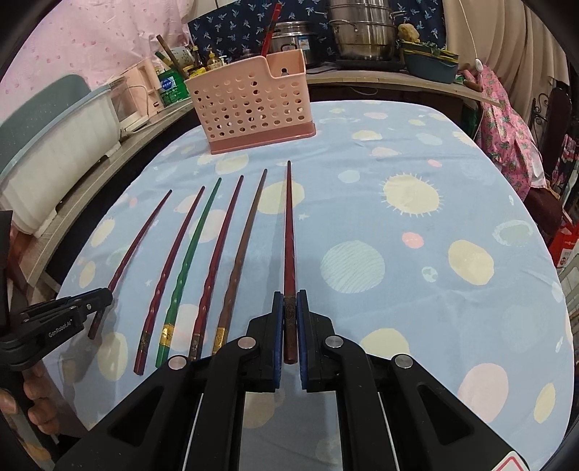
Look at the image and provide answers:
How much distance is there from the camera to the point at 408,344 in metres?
0.12

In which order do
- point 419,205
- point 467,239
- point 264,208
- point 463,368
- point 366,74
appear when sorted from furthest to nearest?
point 366,74 → point 264,208 → point 419,205 → point 467,239 → point 463,368

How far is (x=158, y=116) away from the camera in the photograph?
1.852ft

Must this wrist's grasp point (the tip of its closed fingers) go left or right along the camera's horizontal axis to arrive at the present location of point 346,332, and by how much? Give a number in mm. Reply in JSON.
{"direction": "right", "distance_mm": 35}

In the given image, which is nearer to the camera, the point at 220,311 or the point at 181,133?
the point at 220,311

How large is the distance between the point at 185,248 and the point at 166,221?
0.07 m

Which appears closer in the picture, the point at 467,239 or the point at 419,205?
the point at 467,239

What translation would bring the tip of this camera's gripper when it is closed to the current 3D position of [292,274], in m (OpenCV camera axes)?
(0.000, -0.014, 0.034)

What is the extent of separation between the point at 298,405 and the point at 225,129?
369 mm

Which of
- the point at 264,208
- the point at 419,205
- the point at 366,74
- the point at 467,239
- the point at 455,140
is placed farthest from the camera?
the point at 366,74

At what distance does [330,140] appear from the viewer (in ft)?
0.99

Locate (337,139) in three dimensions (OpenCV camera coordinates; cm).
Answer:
(6.9, -15.4, 30.1)

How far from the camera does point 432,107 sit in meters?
0.61

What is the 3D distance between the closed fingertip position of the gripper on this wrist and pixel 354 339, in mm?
46

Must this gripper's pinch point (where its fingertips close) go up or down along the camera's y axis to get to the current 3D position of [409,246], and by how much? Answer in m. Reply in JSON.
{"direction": "up", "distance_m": 0.034}

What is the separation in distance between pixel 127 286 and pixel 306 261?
195mm

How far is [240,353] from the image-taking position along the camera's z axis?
67 millimetres

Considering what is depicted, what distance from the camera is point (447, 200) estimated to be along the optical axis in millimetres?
188

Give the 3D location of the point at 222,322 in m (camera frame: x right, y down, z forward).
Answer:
(-0.049, 0.057, 0.150)

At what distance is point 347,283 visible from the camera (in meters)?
0.16

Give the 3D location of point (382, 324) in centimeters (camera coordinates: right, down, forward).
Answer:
(6.0, 5.3, 13.2)

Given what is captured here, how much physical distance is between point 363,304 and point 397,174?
0.16m

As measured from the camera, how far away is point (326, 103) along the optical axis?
1.474 ft

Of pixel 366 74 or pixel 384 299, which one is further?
pixel 366 74

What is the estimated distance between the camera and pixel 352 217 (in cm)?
19.7

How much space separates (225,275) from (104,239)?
0.26 m

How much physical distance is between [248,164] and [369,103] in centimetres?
33.6
